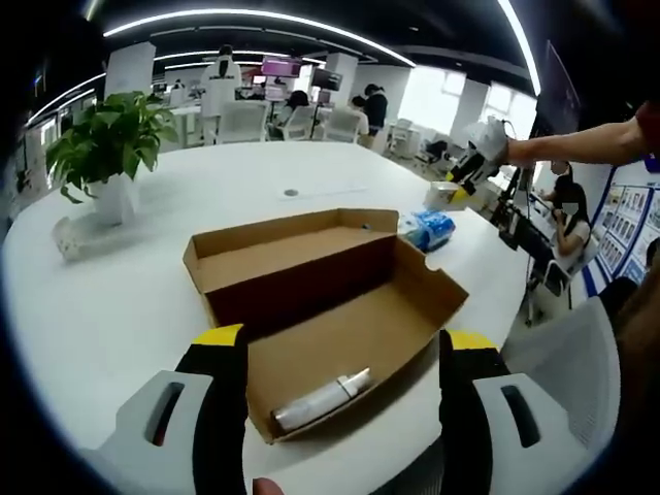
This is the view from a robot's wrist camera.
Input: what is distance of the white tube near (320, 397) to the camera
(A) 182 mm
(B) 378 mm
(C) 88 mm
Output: (A)
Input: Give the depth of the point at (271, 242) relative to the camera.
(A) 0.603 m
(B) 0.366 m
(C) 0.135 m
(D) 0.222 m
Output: (B)
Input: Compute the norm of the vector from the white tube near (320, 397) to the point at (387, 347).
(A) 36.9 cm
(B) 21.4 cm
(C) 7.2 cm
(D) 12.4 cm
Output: (D)
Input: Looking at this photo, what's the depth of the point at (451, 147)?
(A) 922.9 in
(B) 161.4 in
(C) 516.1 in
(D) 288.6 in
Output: (B)
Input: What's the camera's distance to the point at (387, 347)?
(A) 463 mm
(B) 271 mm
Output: (B)
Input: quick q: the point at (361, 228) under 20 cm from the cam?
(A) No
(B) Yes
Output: (A)
